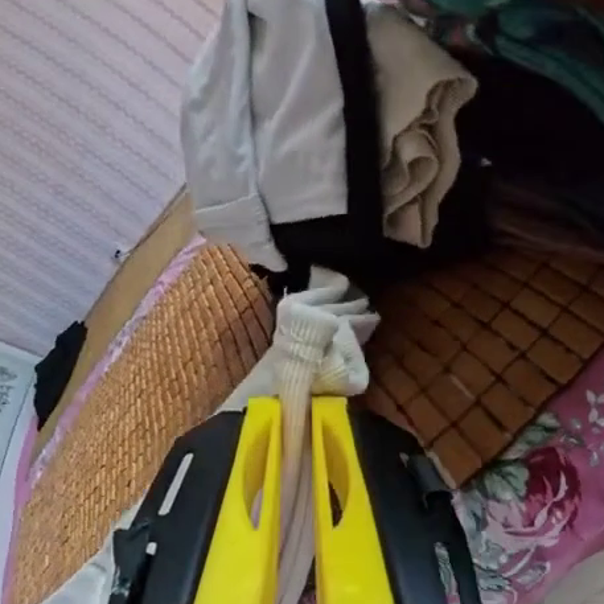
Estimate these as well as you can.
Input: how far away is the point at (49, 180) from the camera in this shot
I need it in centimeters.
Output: 142.5 centimeters
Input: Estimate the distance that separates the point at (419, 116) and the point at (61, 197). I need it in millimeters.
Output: 1719 millimeters
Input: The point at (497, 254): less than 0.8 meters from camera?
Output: Yes
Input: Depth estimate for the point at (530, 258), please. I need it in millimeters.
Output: 308 millimeters
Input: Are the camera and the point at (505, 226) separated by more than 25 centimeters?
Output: Yes
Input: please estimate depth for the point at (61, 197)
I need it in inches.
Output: 58.5 inches
